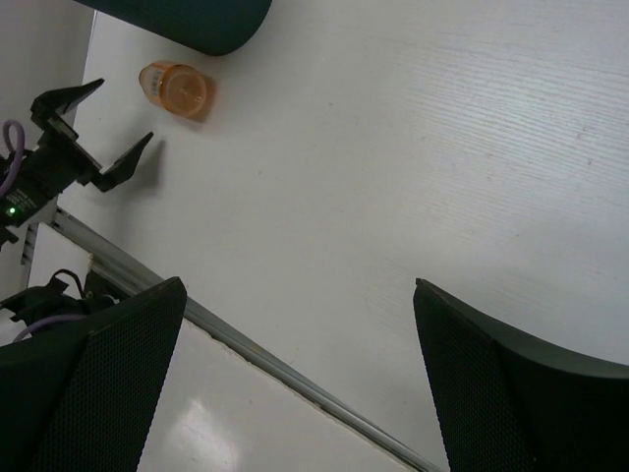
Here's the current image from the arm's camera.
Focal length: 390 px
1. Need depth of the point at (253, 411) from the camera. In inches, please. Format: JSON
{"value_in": 19.1}
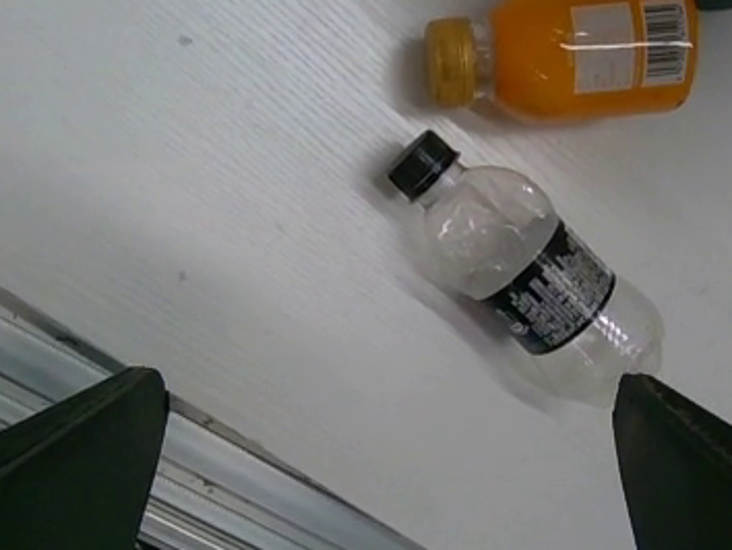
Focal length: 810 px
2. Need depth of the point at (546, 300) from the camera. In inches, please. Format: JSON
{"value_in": 14.1}
